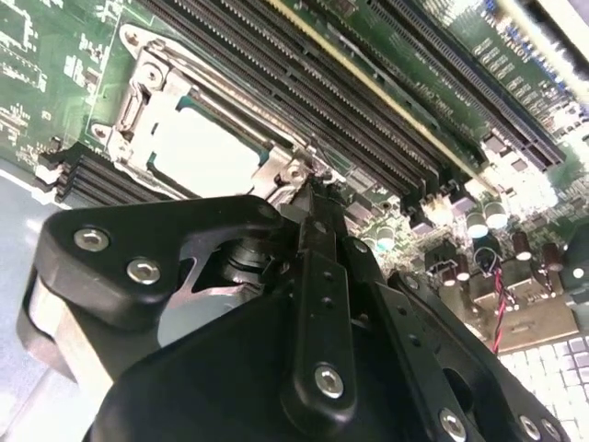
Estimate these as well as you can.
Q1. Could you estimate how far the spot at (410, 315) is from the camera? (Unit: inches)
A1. roughly 3.5 inches

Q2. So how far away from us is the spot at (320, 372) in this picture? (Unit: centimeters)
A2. roughly 6.3 centimeters

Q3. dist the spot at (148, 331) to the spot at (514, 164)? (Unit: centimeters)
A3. roughly 14.1 centimeters

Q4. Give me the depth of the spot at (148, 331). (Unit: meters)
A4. roughly 0.071 meters

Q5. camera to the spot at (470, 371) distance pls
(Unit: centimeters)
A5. roughly 9.2 centimeters

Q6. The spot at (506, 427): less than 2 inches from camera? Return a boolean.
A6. false

